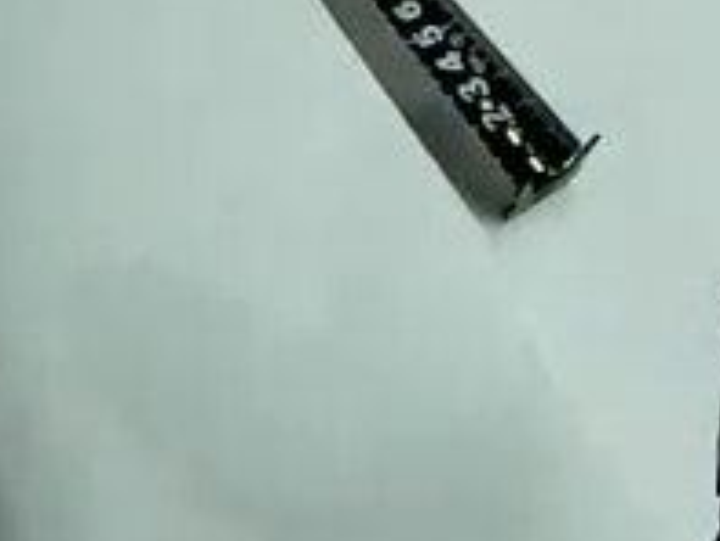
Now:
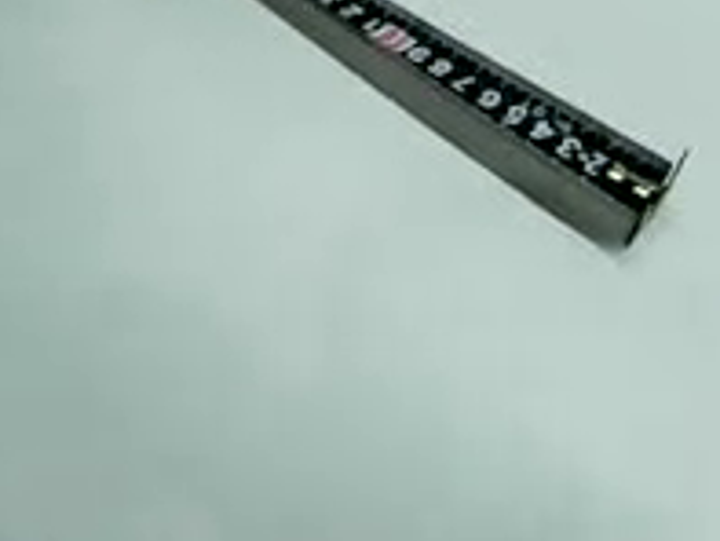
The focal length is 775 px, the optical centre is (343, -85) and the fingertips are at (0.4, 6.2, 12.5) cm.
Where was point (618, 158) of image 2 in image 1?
[523, 119]
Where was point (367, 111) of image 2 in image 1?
out of view
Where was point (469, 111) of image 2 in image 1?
[380, 19]
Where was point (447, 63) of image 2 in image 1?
out of view
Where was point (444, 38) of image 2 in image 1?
out of view
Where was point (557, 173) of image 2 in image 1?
[450, 116]
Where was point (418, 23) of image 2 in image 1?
out of view
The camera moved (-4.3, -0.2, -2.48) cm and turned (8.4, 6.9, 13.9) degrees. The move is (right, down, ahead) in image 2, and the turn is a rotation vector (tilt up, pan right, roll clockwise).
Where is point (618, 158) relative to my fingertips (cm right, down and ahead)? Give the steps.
Match in image 1: (523, 119)
Lens distortion: too large to triangulate
Depth ≈ 21.2 cm
Right of the camera ≈ 8.2 cm
Down from the camera ≈ 7.2 cm
From the fingertips = (right, down, depth) - fingertips = (8.2, 7.2, 21.2) - (0.4, 6.2, 12.5) = (7.8, 1.0, 8.7) cm
Between the fingers? no
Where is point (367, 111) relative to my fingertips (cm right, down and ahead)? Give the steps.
Match in image 1: out of view, so can't triangulate
Depth ≈ 24.6 cm
Right of the camera ≈ 0.8 cm
Down from the camera ≈ 6.4 cm
From the fingertips = (right, down, depth) - fingertips = (0.8, 6.4, 24.6) - (0.4, 6.2, 12.5) = (0.4, 0.2, 12.1) cm
Between the fingers? no
